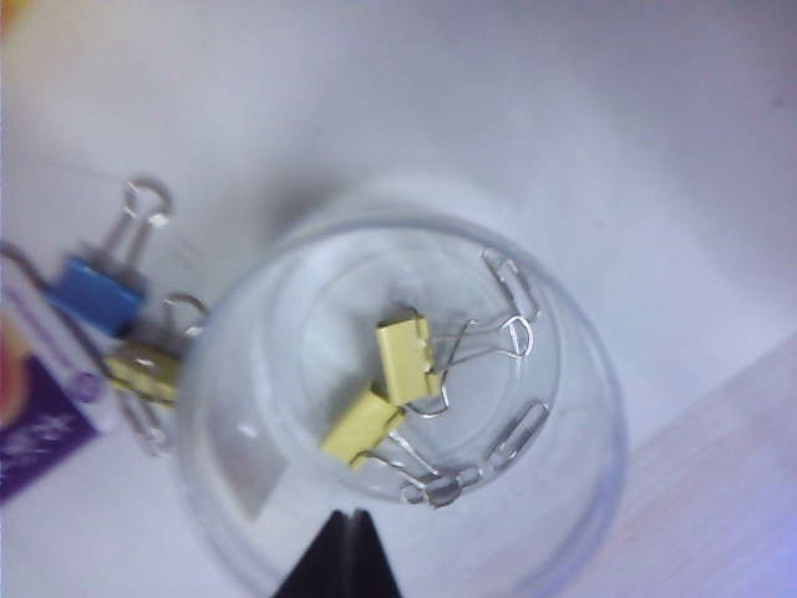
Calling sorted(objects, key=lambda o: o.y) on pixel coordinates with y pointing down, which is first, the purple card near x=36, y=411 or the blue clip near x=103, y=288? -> the blue clip
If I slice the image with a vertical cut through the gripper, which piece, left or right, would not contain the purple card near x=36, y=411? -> right
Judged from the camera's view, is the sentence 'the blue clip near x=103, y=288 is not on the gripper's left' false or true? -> false
